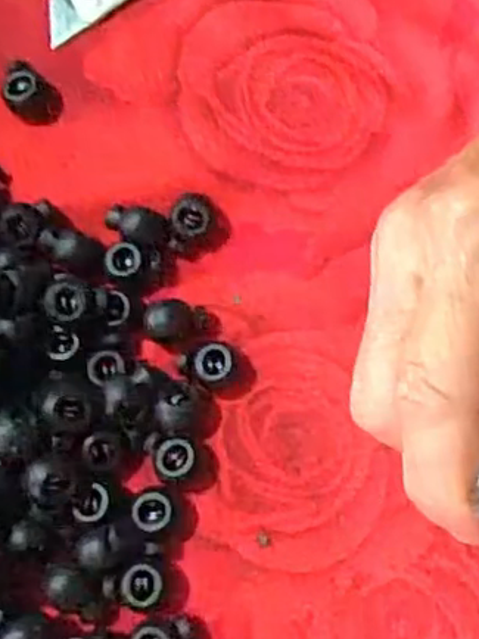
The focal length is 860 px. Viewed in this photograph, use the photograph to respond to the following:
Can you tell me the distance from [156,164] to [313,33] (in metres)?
0.071

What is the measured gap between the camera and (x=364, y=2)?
291 millimetres

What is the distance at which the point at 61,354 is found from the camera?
275 millimetres

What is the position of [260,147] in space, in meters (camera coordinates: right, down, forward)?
(0.007, -0.057, 0.288)

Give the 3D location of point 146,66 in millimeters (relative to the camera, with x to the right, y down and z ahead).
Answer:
(-32, -87, 299)

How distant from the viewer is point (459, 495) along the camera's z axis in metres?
0.188

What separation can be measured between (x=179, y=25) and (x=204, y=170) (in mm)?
55

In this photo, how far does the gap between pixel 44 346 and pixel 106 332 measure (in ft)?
0.062

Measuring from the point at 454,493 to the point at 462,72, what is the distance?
149 mm

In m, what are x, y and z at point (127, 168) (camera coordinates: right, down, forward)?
(-0.037, -0.051, 0.292)

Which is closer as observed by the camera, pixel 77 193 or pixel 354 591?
pixel 354 591

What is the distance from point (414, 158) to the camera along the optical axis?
0.276 meters

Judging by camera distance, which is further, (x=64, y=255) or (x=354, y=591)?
(x=64, y=255)

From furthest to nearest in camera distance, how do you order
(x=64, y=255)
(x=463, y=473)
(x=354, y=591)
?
(x=64, y=255) > (x=354, y=591) > (x=463, y=473)

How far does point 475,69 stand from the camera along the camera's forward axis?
272 millimetres

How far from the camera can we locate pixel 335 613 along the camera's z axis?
0.254 metres

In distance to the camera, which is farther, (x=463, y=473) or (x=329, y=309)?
(x=329, y=309)

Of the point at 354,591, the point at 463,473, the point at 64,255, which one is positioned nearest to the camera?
the point at 463,473

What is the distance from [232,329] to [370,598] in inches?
3.67

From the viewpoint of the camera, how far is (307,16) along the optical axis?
0.296 m

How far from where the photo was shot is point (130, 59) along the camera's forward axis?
300 millimetres

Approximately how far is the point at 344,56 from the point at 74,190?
101 mm

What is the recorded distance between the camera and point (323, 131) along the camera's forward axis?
0.284m
